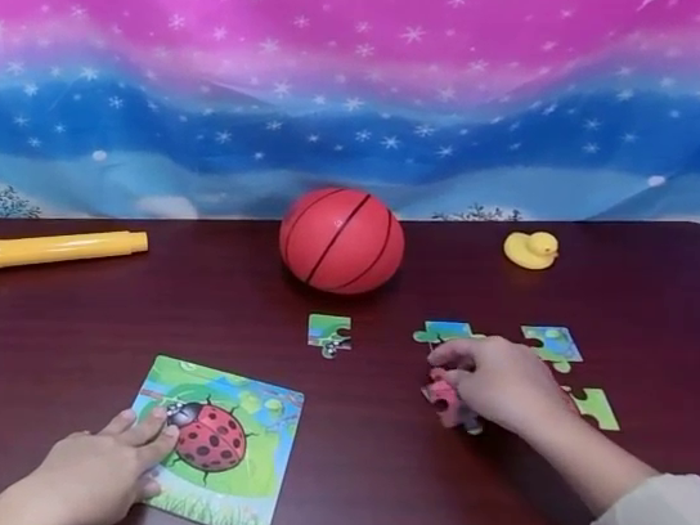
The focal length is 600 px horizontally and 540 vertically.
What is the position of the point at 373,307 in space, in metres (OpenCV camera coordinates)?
(0.022, 0.052, 0.691)

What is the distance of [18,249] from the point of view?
0.615 metres

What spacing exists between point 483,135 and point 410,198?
12.3 cm

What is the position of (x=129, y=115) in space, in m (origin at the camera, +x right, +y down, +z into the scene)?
(-0.232, -0.179, 0.618)

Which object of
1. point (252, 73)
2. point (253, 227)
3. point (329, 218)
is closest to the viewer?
point (252, 73)

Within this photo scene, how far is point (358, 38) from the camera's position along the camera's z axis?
1.775 feet

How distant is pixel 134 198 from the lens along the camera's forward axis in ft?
2.300

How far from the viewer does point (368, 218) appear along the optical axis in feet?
2.046

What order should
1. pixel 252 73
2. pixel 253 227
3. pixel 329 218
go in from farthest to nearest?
pixel 253 227 → pixel 329 218 → pixel 252 73

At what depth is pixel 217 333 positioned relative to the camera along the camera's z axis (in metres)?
0.629

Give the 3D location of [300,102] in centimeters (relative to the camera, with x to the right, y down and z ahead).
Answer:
(-4.5, -17.6, 60.0)

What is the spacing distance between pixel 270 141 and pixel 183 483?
14.88 inches

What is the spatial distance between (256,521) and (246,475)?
0.130ft

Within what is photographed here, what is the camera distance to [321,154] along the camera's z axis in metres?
0.669

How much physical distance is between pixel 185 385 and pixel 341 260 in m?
0.201

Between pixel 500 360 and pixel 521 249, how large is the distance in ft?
0.782

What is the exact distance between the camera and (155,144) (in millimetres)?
652

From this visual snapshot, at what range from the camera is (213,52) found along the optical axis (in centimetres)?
52.6

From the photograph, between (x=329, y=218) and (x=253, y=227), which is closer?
(x=329, y=218)

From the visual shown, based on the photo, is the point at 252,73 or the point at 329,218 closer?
the point at 252,73

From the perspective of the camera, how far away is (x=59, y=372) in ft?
1.835

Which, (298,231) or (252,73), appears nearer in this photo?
(252,73)

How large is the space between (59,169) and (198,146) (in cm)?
17.7
